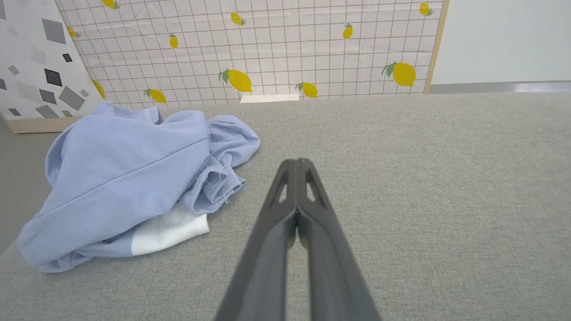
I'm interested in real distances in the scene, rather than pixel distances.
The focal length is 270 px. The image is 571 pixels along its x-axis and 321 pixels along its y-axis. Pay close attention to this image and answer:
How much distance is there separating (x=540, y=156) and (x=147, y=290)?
0.446 meters

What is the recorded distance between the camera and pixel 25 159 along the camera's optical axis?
1067mm

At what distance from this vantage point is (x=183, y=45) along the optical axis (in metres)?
0.905

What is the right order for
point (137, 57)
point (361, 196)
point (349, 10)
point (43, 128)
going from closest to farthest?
point (361, 196) → point (349, 10) → point (137, 57) → point (43, 128)

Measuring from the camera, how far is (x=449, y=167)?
1.011 ft

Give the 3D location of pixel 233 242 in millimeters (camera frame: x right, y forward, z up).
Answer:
(-49, 258, -77)

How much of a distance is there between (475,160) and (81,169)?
0.402 metres

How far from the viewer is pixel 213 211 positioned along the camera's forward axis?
0.272 m

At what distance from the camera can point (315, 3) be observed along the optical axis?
2.644 ft

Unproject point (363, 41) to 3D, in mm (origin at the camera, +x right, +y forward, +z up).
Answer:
(260, 868, 395)

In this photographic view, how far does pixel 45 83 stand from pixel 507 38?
1826 millimetres

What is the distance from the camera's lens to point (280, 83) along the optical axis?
0.976 meters

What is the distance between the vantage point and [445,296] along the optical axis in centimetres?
20.9

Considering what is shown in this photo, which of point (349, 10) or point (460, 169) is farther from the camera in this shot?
point (349, 10)

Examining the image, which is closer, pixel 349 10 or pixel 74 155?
pixel 74 155

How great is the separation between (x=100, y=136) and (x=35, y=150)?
49.75 inches

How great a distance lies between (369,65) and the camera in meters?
0.917

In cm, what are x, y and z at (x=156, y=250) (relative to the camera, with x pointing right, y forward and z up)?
(-12.0, 25.3, -8.4)

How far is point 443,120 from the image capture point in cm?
38.9

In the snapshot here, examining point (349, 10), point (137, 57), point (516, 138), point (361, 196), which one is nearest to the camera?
point (361, 196)

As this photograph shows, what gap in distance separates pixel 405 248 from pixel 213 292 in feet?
0.554

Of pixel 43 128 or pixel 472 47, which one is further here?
pixel 43 128

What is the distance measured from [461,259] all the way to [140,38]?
1059 mm
